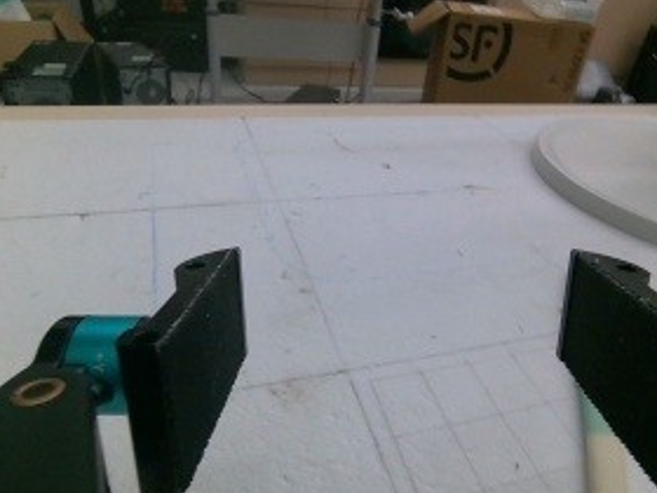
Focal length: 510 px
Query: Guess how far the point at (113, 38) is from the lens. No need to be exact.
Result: Somewhere near 2451 mm.
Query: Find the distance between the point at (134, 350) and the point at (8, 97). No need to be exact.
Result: About 1499 mm.
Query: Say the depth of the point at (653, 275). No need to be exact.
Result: I'd say 248 mm.
